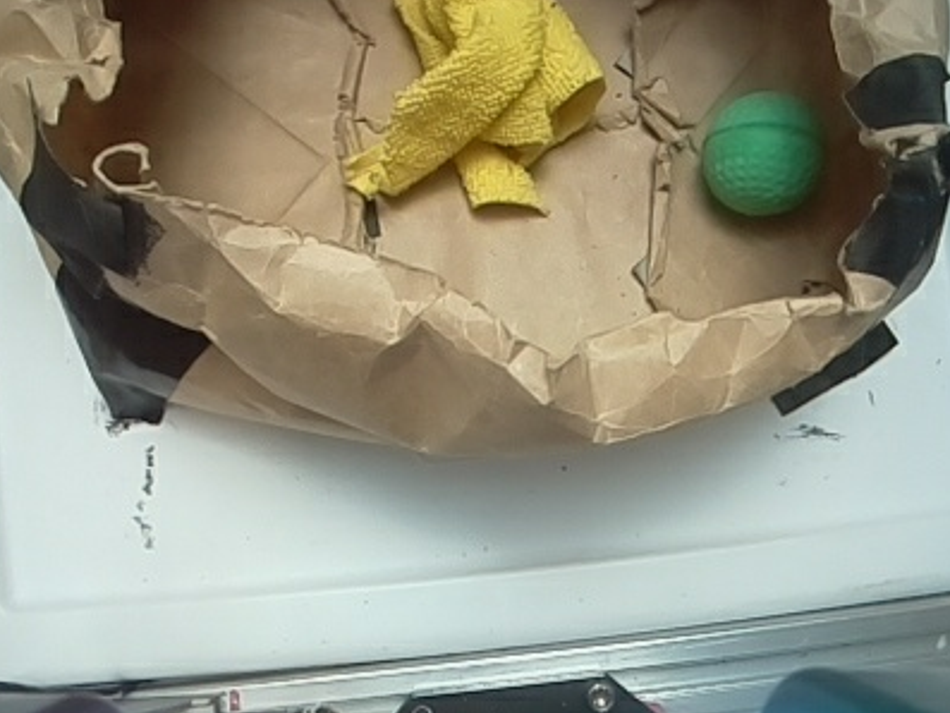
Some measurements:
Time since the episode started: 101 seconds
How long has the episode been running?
The episode has been running for 101 seconds.
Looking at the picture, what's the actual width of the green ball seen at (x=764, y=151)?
3.9 cm, roughly.
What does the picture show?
A crumpled yellow cloth and a green ball lie inside an open brown paper bag on a white surface.
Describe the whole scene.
An open brown paper bag with torn, crumpled edges and black tape sits on a white surface, holding a yellow cloth and a green ball. The white surface has some dark scuff marks, and a metal rail with a black part runs along the bottom of the view.
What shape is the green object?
Round, like a ball
